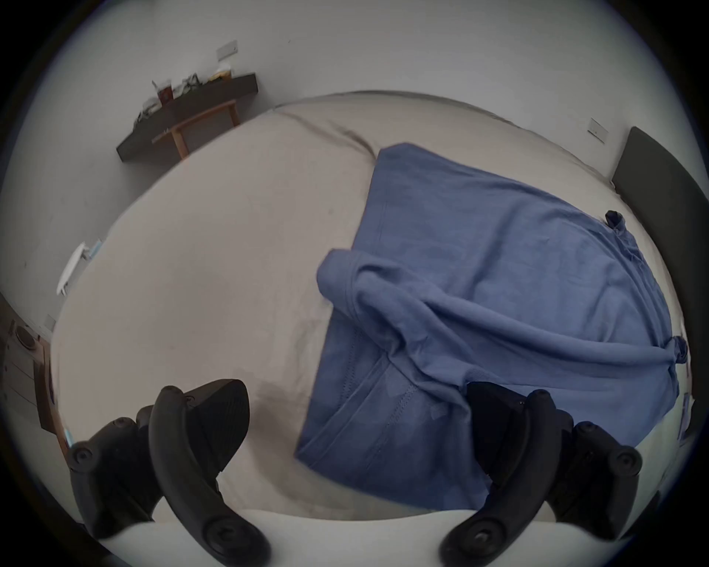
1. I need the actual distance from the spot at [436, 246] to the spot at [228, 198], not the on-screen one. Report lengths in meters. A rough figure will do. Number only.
0.25
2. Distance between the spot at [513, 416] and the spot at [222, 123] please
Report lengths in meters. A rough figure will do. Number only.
1.40
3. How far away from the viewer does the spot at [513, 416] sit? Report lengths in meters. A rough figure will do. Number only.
0.06
